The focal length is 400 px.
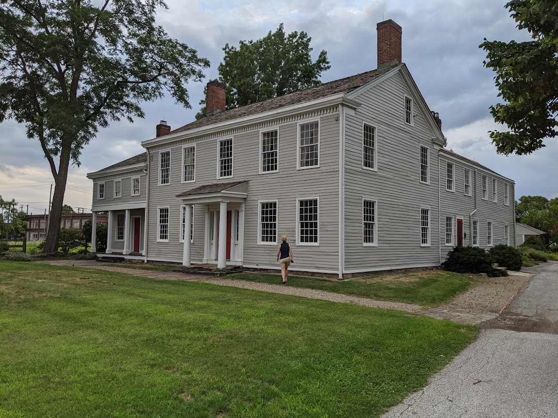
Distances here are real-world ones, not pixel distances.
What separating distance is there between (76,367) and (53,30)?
26117 millimetres

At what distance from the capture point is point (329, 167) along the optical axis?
15031 mm

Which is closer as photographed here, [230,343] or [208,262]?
[230,343]

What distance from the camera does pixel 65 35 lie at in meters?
24.2

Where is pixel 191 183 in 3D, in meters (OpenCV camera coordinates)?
(-4.38, -1.26, 20.39)

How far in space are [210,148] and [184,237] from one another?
4533mm

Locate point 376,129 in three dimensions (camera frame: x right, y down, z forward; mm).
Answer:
(4031, -3286, 16672)

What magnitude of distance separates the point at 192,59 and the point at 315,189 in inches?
677

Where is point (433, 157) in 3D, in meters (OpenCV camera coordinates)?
(8.05, -2.71, 21.12)

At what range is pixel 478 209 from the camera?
2616 centimetres

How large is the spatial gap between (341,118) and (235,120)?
18.0 ft

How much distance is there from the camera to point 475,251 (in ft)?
64.9

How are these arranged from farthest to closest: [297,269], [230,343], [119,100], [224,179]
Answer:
[119,100] > [224,179] > [297,269] > [230,343]

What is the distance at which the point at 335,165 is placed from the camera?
1486 cm

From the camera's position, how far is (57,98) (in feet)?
83.7

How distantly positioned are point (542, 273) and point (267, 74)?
28.1m

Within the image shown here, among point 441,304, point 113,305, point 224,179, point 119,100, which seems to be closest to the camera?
point 113,305

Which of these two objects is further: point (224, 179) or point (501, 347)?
point (224, 179)

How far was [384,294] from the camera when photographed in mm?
11945

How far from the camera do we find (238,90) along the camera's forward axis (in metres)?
37.8

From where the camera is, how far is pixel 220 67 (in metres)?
39.7

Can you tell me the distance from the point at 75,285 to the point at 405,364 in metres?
9.91

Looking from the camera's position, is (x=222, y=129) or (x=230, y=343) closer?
(x=230, y=343)
